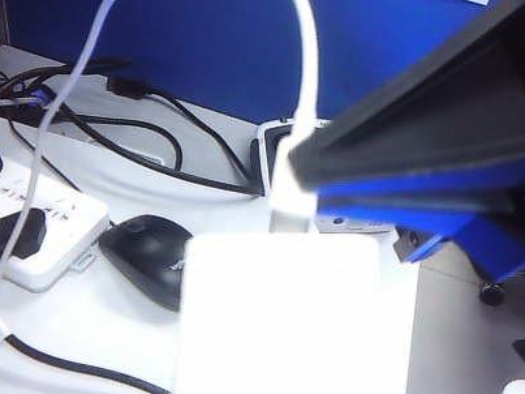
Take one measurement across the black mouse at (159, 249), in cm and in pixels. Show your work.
True size ≈ 6.0 cm
Opposite edges: (132, 280), (180, 226)
Apparent size = √((180 - 132)² + (280 - 226)²) = 72 px
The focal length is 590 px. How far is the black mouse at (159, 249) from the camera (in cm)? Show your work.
Depth = focal length × true size / apparent size = 590 × 6.0 / 72 = 49.2 cm
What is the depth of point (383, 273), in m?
0.660
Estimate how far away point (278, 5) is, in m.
0.691
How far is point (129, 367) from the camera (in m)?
0.452
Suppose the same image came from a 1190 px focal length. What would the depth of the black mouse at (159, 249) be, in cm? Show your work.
Depth = focal length × true size / apparent size = 1190 × 6.0 / 72 = 99.2 cm
